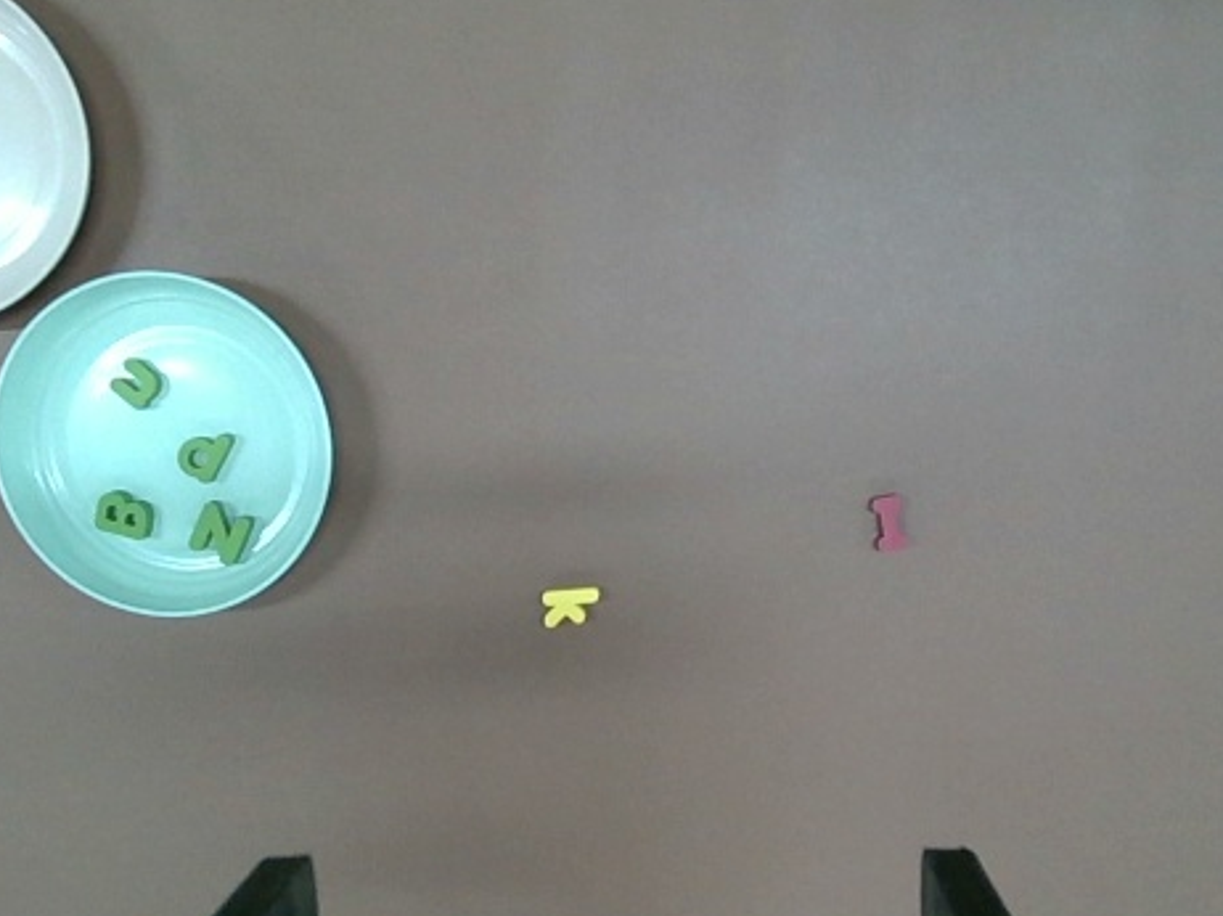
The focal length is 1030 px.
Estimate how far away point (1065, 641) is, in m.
0.613
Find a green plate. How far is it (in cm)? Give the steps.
Position in the image: (162, 456)
Endpoints: (161, 274), (161, 615)
Apparent size = 615 − 274 = 341 px
Real size ≈ 19.7 cm
Depth = focal length × real size / apparent size = 1030 × 19.7 / 341 = 59.5 cm
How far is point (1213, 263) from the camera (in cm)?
58.0
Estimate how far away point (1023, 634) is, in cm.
61.2
